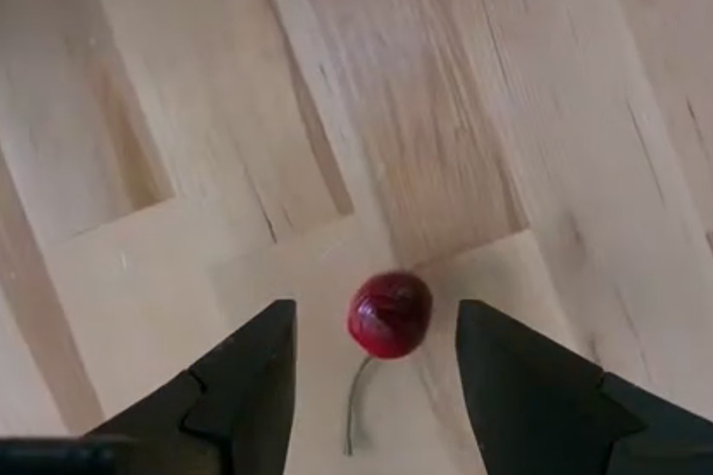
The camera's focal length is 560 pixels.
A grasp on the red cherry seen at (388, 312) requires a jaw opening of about two centimetres.
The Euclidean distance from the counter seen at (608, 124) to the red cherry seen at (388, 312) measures eight centimetres.
